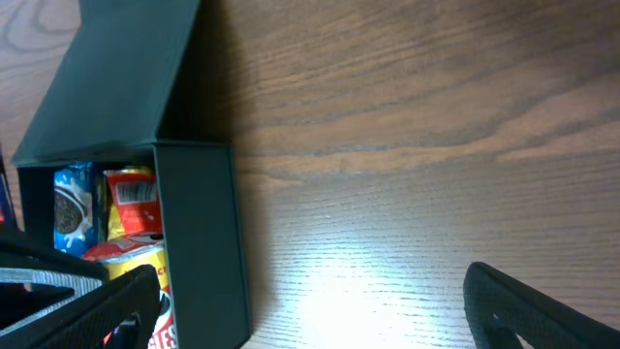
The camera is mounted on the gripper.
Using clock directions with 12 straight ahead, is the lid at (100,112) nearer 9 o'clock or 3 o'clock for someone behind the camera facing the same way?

9 o'clock.

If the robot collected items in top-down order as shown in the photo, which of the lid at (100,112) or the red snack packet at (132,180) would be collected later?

The red snack packet.

